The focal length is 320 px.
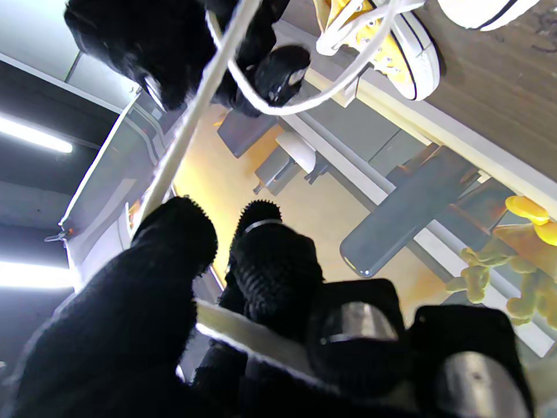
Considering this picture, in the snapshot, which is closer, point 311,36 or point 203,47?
point 203,47

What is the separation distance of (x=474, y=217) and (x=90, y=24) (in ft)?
1.465

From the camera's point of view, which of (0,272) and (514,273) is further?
(0,272)

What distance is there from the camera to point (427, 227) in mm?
448

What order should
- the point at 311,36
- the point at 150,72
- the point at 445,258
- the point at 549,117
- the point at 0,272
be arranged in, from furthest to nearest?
the point at 0,272, the point at 311,36, the point at 445,258, the point at 549,117, the point at 150,72

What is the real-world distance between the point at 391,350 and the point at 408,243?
17.14 inches

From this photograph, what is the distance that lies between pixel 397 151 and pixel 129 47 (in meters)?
0.450

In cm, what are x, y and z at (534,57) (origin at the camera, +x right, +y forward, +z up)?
(20.1, 23.7, 11.9)

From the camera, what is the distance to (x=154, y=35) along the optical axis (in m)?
0.157

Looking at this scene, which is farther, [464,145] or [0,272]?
[0,272]

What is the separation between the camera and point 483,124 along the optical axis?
398 millimetres

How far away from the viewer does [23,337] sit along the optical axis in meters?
2.683

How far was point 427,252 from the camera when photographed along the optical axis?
0.439 m

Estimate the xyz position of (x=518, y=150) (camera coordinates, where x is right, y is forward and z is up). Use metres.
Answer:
(0.295, 0.368, 0.073)

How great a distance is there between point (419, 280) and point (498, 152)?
0.202 metres

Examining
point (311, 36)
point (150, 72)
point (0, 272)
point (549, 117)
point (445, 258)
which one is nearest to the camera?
point (150, 72)

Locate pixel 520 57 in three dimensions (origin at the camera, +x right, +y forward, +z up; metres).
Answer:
(0.200, 0.250, 0.125)

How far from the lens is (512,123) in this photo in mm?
339

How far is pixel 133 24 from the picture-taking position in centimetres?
15.5

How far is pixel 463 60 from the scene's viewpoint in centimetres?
32.4

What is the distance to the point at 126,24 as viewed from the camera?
15.4 centimetres

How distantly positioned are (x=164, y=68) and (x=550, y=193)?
43.0 cm

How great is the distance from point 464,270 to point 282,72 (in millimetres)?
376
